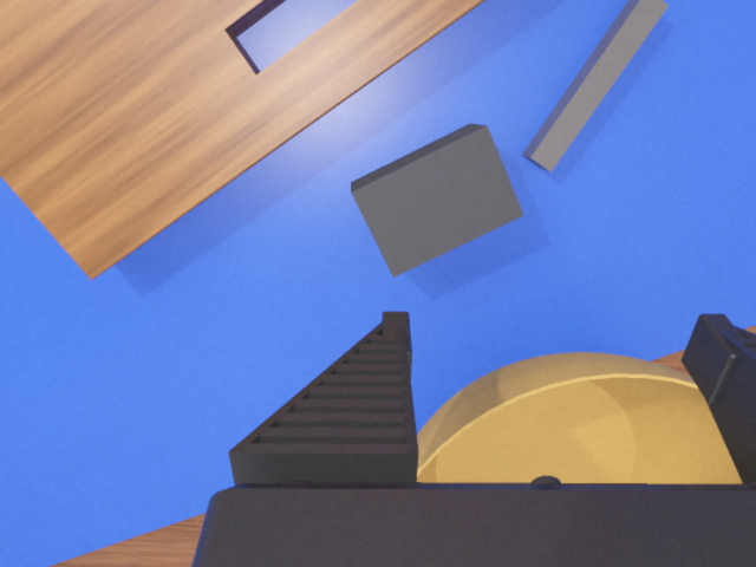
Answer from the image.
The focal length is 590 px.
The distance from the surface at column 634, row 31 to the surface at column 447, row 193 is 8.2 centimetres.
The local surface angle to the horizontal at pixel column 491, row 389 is 81 degrees.
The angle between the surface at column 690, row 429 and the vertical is 30 degrees.
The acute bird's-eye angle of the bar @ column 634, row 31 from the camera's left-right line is 57 degrees.
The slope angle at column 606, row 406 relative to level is 0 degrees.
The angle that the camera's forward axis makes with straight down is 17 degrees.
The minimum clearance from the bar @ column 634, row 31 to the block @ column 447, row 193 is 1.3 centimetres.
